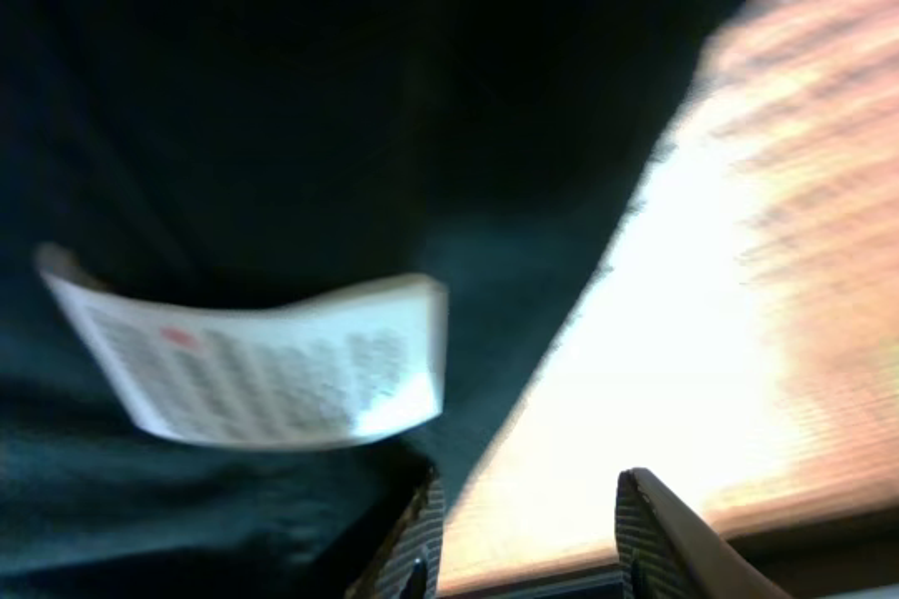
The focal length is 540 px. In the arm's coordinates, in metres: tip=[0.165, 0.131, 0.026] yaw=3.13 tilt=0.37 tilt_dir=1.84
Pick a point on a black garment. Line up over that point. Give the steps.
Black garment: pixel (272, 152)
Going straight down, the gripper lands at: (511, 345)
Error right in the picture ≈ -0.034 m
Error up in the picture ≈ 0.052 m
Picture right, in the arm's axes = (cos(yaw), sin(yaw)) = (cos(3.13), sin(3.13)) = (-1.000, 0.012)
Picture up, in the arm's axes = (-sin(yaw), cos(yaw)) = (-0.012, -1.000)
Move = error right × picture right + error up × picture up = -0.034 × (-1.000, 0.012) + 0.052 × (-0.012, -1.000) = (0.033, -0.052) m
Target = tip + move = (0.165, 0.131) + (0.033, -0.052) = (0.198, 0.079) m
Length of the move = √(0.033² + (-0.052)²) = 0.062 m
Lined up before moving (within 0.02 m)? 0.062 ≥ 0.02, so no
